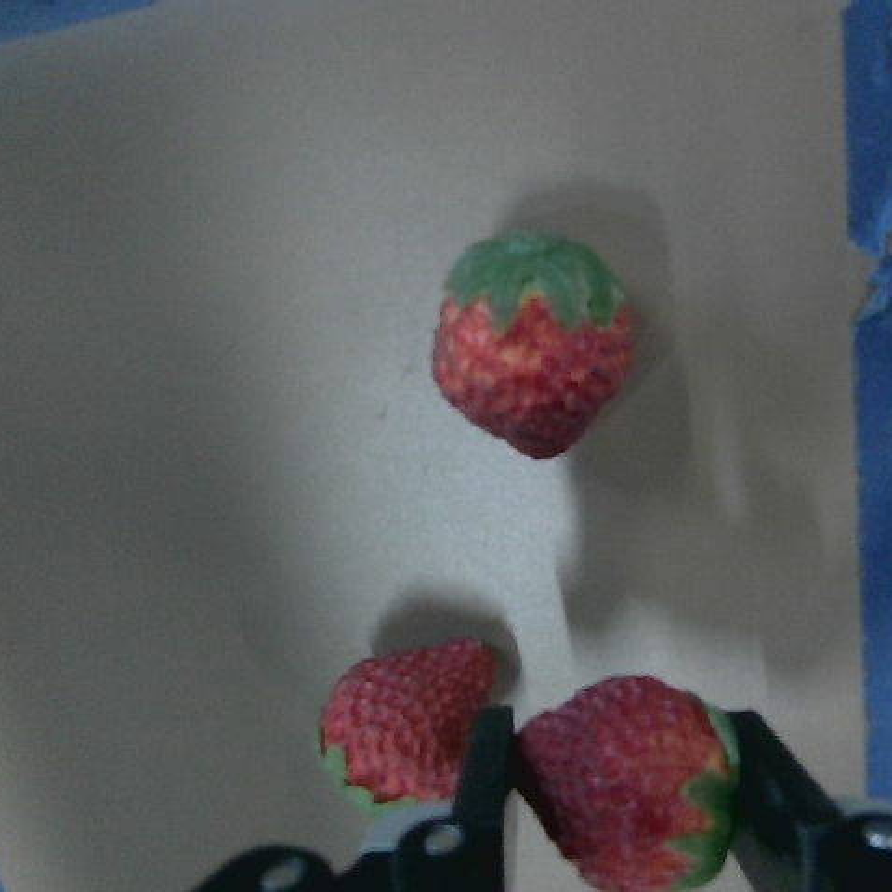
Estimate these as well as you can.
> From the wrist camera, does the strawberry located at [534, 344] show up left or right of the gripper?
left
